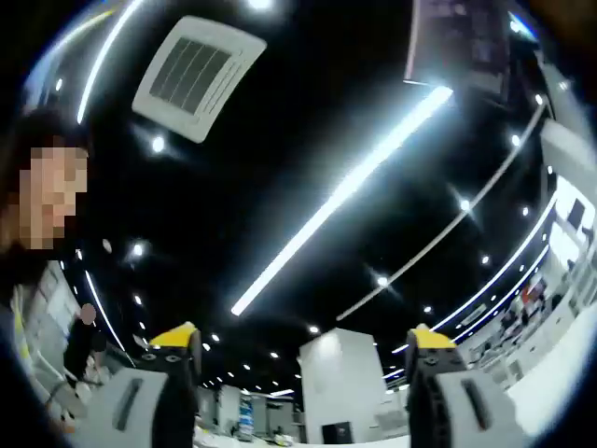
What's the camera's distance to pixel x=221, y=287 in metres? Return JSON. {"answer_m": 3.12}
Is pixel x=256, y=245 at a shallower depth than pixel x=288, y=406? Return JSON. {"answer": true}
Kindly provide the distance between pixel x=420, y=186 and pixel x=221, y=287. (in metres) Return JSON. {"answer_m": 3.43}
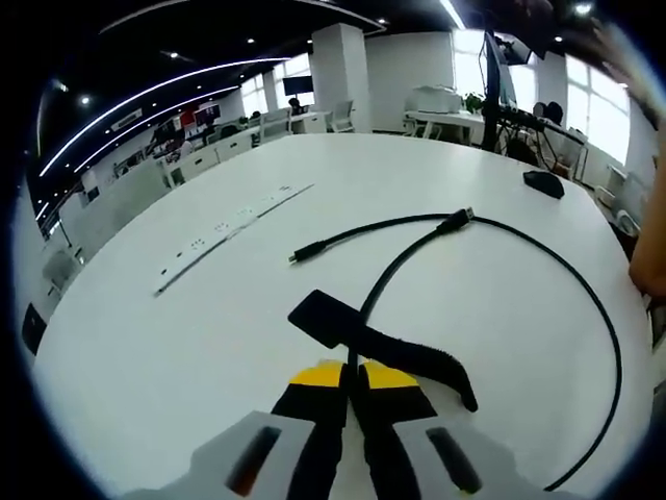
What's the camera's distance to pixel x=478, y=142 in metres? Return JSON. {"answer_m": 2.74}
Is pixel x=458, y=365 at a shallower depth than pixel x=244, y=295? Return JSON. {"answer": true}
Kindly provide the distance between pixel x=257, y=192 and pixel x=244, y=295. (in metres) Return JSON. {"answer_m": 0.25}
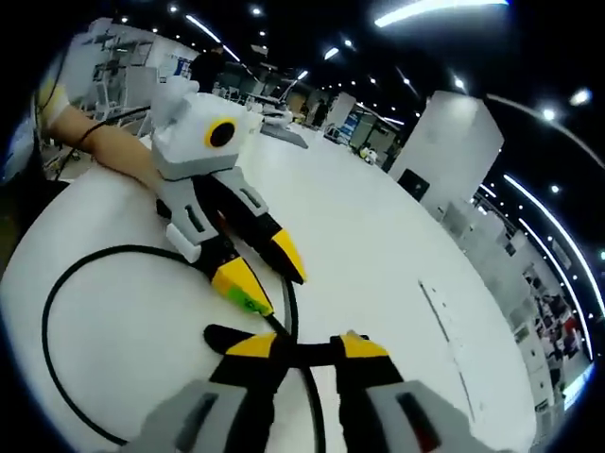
What's the camera's distance to pixel x=453, y=157 in metres? Return JSON. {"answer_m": 2.13}
Is pixel x=454, y=341 at a shallower depth than pixel x=233, y=142? Return JSON. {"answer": false}
Kindly provide the distance between pixel x=233, y=142 and pixel x=253, y=74. (in metres) Return JSON. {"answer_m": 6.24}
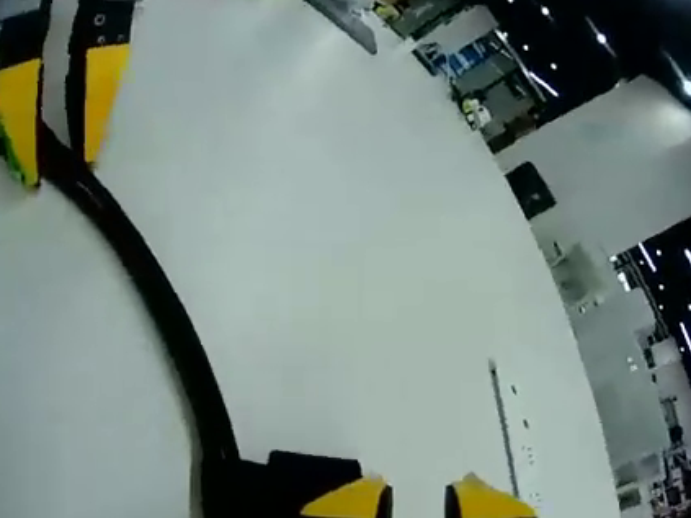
What's the camera's distance to pixel x=468, y=41 in metres? Return JSON. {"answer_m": 5.15}
Is pixel x=605, y=97 at a shallower depth than pixel x=164, y=495? Return JSON. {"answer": false}
Kindly provide the distance between pixel x=605, y=97 and pixel x=530, y=178. (in metres) Return JSON. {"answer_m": 1.45}
